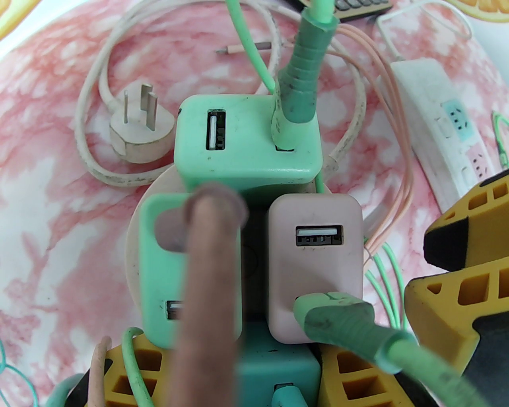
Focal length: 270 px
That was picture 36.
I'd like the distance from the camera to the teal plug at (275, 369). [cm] roughly 5.6 cm
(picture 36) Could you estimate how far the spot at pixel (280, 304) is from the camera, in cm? roughly 6.2 cm
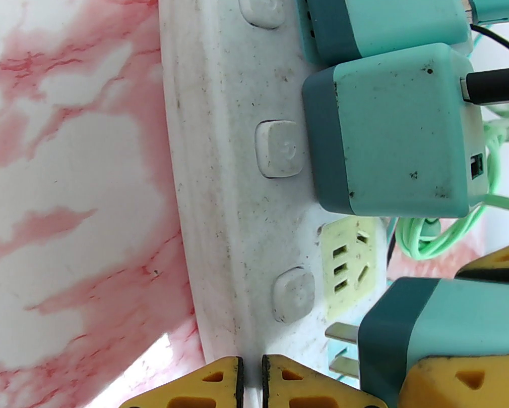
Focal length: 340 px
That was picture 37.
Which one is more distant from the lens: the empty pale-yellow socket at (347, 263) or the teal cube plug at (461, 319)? the empty pale-yellow socket
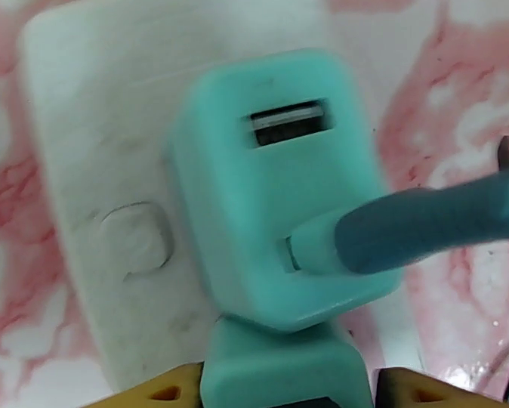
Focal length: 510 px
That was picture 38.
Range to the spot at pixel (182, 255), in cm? roughly 11.6 cm
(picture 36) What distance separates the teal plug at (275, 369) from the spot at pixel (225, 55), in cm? roughly 18.5 cm
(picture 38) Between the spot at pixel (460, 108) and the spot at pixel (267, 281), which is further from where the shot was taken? the spot at pixel (460, 108)
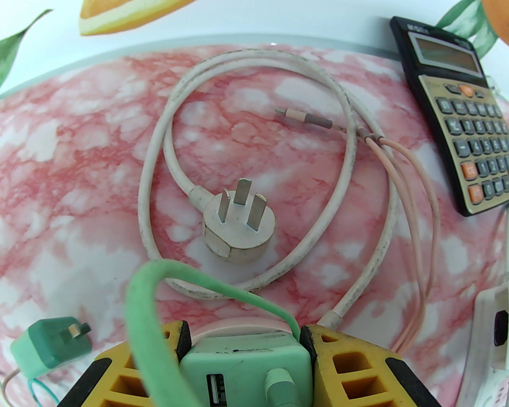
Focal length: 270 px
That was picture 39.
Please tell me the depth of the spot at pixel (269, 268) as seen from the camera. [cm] roughly 14.7 cm
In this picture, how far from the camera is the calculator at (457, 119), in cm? roughly 15.6 cm
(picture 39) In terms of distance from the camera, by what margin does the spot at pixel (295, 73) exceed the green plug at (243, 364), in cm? roughly 12.4 cm
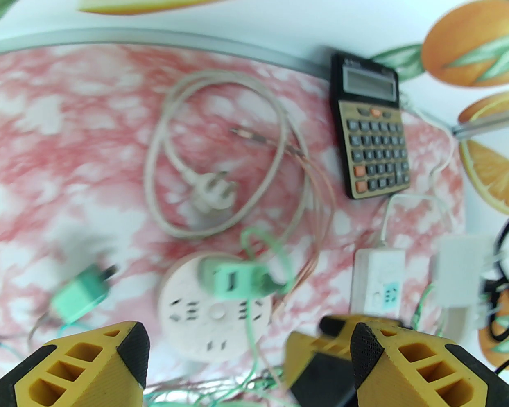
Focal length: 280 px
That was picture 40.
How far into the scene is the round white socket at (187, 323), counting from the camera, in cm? roughly 20.5 cm
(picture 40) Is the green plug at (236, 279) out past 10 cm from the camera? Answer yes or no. yes
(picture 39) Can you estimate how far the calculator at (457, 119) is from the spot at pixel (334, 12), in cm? roughly 14.9 cm
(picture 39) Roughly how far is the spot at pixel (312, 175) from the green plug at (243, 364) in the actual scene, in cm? roughly 12.4 cm
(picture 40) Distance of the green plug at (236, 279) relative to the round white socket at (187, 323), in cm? roughly 6.6 cm
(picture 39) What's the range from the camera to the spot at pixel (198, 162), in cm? roughly 16.5 cm
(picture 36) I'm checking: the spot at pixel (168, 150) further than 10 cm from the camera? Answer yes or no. yes
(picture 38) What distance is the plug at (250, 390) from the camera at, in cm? roughly 7.2 cm
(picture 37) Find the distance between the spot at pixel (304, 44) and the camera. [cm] roughly 9.1 cm
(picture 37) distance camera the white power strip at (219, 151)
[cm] roughly 7.9 cm
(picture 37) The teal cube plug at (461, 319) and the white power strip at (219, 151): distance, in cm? roughly 6.4 cm
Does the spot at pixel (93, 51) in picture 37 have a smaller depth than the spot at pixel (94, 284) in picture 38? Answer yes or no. yes
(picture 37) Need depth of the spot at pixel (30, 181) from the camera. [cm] roughly 7.3 cm
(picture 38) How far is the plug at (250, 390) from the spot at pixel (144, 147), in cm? roughly 6.4 cm
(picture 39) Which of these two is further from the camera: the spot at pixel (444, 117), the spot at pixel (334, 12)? the spot at pixel (334, 12)
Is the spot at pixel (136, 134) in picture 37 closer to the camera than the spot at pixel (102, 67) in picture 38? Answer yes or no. yes
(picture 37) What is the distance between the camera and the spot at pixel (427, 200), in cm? roughly 6.9 cm
